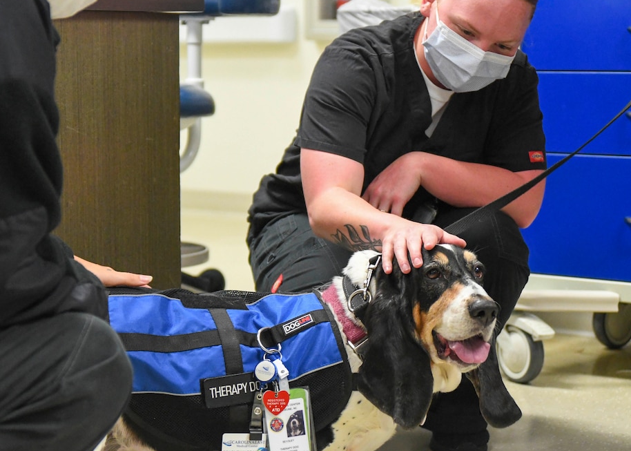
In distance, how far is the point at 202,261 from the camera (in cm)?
373

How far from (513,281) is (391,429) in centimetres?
45

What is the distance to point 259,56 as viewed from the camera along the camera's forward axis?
202 inches

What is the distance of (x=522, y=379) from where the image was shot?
108 inches

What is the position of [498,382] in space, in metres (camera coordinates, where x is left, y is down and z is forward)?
(-0.34, 0.29, 1.86)

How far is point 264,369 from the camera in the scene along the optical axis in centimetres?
171

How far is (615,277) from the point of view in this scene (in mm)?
2834

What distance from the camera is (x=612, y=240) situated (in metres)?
2.81

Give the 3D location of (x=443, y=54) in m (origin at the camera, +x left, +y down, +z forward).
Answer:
(-0.26, -0.35, 2.02)

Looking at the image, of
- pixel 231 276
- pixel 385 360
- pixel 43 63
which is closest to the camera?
pixel 43 63

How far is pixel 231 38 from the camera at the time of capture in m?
5.11

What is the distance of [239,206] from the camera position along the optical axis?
17.7ft

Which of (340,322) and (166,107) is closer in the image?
(340,322)

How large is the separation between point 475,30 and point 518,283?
56 cm

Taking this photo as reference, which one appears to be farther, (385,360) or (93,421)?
(385,360)

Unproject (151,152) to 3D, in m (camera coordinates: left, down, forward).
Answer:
(0.38, -0.17, 2.28)

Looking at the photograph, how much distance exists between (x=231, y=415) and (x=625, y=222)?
4.97 ft

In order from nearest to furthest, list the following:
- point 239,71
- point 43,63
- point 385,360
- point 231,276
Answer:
point 43,63
point 385,360
point 231,276
point 239,71

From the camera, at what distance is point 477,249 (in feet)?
6.78

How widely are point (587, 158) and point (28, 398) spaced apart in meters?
2.10

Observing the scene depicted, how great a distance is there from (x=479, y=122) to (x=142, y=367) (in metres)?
0.96

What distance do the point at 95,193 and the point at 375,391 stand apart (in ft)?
2.65

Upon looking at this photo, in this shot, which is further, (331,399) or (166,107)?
(166,107)
